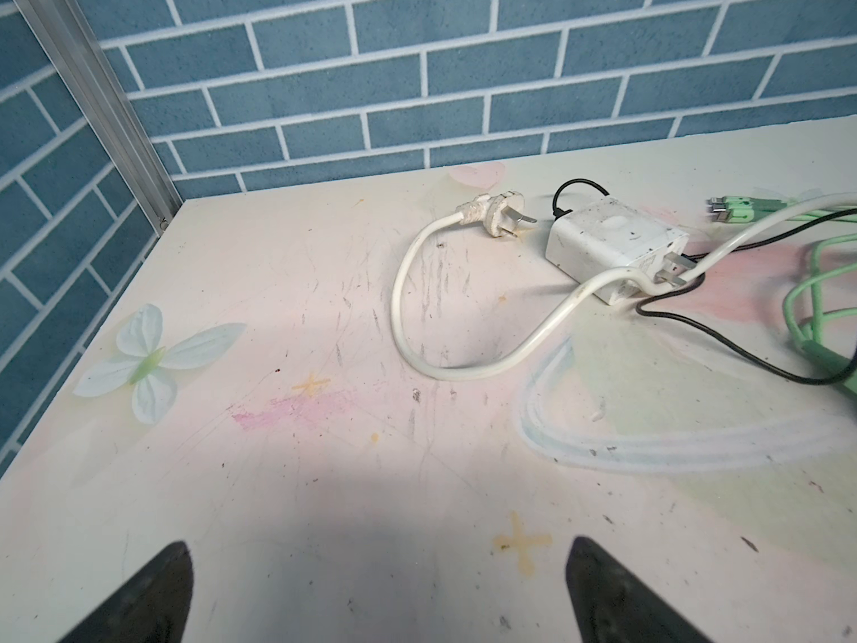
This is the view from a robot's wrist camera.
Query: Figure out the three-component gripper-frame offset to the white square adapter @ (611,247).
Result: Right: 14.6 cm; up: 2.9 cm; forward: 16.5 cm
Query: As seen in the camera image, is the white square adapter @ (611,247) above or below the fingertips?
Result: Above
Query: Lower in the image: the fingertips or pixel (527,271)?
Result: The fingertips
